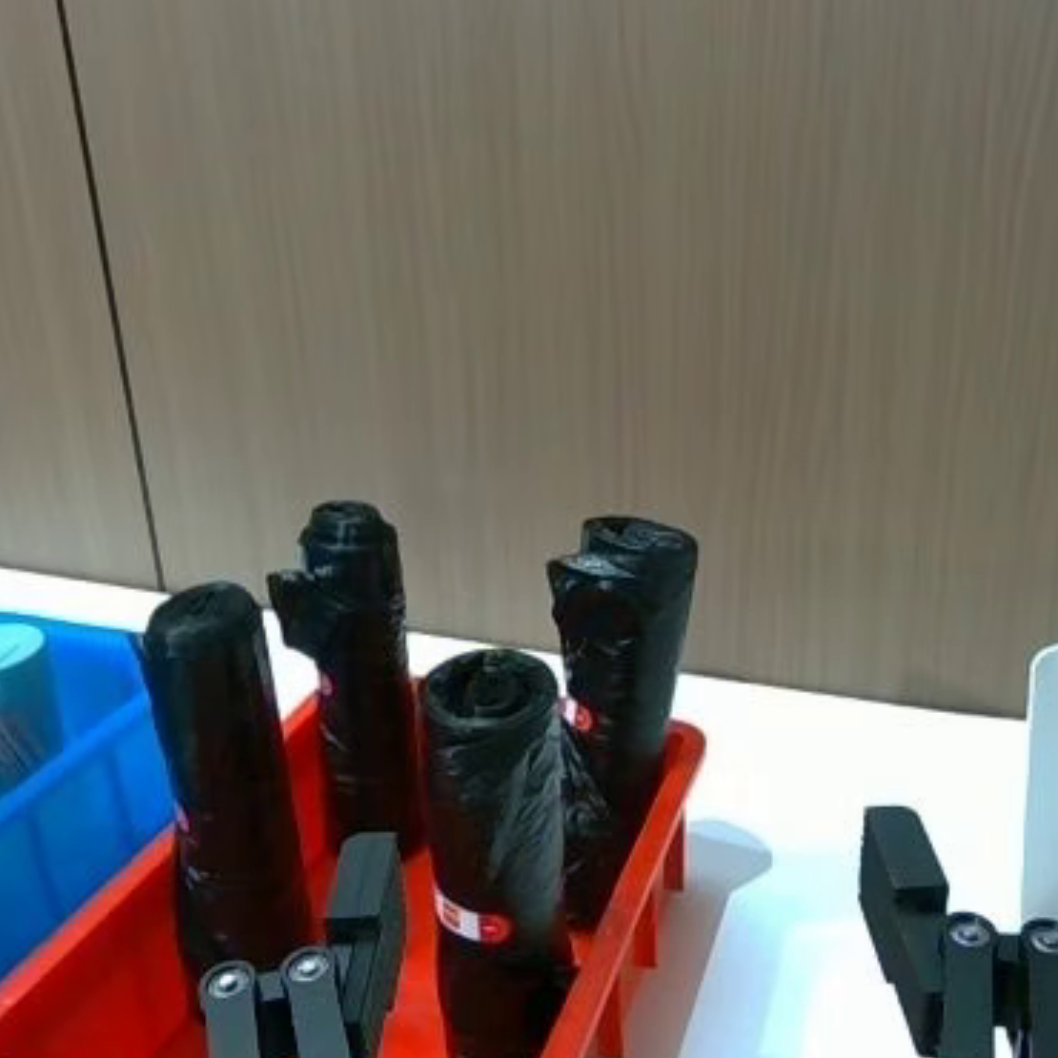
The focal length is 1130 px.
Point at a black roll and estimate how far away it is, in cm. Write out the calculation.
Location: (487, 701)
Edge pixels: (436, 885), (562, 879)
Apparent size = √((562 - 436)² + (885 - 879)²) = 126 px
Physical size ≈ 3.8 cm
Distance from the camera = focal length × physical size / apparent size = 1130 × 3.8 / 126 = 34.1 cm
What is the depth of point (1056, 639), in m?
0.597
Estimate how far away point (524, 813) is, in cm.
32.6
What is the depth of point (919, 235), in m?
0.543
